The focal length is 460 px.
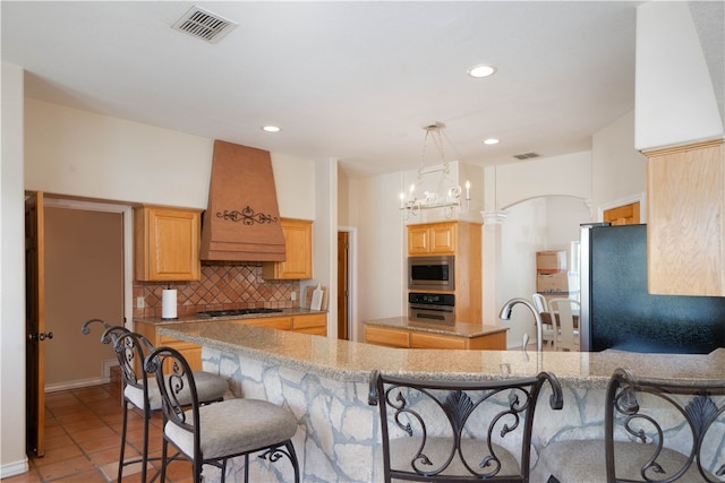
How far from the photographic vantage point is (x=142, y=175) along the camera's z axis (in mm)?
4457

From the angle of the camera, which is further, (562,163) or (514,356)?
(562,163)

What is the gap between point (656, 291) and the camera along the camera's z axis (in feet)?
6.85

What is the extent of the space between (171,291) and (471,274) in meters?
3.67

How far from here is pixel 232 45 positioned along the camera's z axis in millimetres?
2826

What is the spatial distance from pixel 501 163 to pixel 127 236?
14.9ft

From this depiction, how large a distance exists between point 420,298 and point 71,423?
13.5ft

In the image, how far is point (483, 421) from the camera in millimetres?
1790

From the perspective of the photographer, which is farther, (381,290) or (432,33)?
(381,290)

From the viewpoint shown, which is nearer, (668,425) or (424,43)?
(668,425)

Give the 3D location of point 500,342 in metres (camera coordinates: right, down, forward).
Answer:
(1.24, 0.91, 4.16)

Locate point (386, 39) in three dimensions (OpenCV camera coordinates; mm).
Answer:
(145, -1206, 2746)

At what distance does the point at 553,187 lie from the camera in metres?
5.71

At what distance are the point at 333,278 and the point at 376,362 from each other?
13.0 feet

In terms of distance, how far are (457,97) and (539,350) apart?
2.30 m

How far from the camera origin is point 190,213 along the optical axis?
4.86 metres

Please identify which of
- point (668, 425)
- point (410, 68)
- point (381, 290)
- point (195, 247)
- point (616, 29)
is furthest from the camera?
point (381, 290)

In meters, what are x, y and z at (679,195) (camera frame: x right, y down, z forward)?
(1.39, -0.20, 2.03)

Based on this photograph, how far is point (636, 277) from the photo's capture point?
2.81 meters

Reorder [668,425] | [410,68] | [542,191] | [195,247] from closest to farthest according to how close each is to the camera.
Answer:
[668,425]
[410,68]
[195,247]
[542,191]

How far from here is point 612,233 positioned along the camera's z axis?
2.96 meters

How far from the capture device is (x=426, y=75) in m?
3.28

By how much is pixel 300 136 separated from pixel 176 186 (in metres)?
1.37
